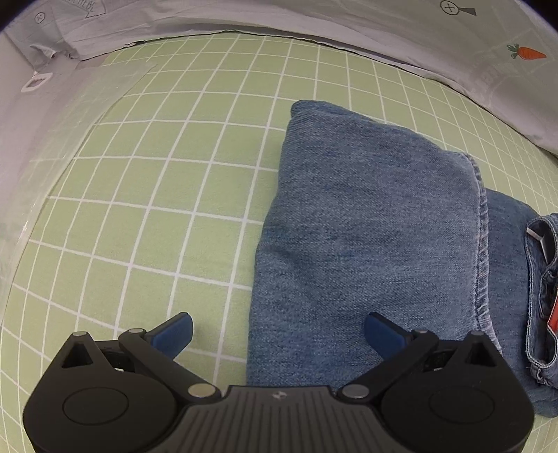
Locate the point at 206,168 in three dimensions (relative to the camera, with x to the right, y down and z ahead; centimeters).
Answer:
(-5.5, -6.4, 18.9)

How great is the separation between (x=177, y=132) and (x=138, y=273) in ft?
0.41

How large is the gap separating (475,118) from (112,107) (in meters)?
0.46

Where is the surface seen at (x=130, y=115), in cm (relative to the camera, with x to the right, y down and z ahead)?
(-14.9, -13.9, 20.6)

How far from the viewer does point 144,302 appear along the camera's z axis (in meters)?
0.15

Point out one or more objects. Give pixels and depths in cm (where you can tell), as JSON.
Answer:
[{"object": "green mat", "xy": [146, 194], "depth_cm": 17.9}, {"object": "clear plastic film", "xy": [52, 146]}, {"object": "small white tag", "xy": [36, 82]}]

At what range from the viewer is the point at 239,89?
0.728 ft

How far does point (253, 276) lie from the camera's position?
16.5 cm

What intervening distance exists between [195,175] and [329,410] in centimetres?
18.1

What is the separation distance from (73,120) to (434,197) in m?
0.37

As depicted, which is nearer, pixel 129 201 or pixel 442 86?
pixel 129 201

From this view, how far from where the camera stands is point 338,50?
0.869 feet

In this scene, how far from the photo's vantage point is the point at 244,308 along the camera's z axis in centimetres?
15.9

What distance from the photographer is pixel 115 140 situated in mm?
195

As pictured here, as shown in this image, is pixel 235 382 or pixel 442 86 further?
pixel 442 86

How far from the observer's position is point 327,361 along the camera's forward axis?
0.448ft

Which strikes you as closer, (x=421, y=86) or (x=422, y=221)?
(x=422, y=221)

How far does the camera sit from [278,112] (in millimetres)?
213
